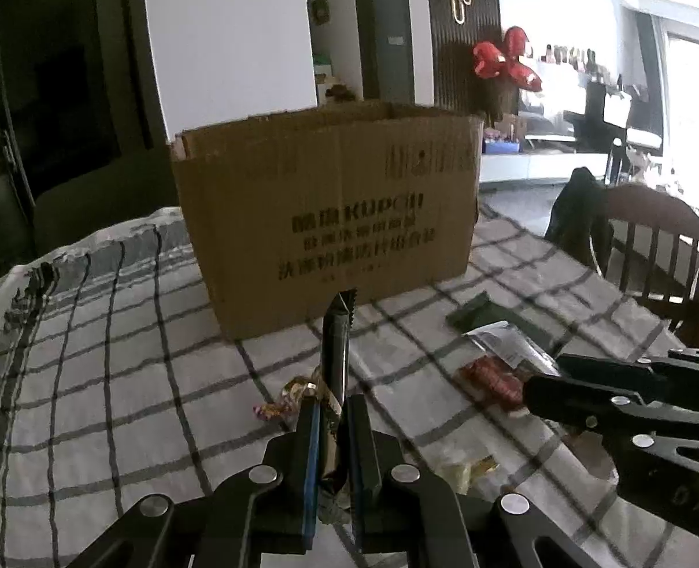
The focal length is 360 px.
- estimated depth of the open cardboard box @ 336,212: 9 inches.
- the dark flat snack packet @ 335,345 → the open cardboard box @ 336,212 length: 5 inches.
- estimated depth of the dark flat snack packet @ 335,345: 5 inches.
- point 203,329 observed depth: 11 inches.
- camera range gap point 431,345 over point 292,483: 7 inches.
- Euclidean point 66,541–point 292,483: 8 inches.
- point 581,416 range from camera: 4 inches.
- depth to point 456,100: 89 inches.
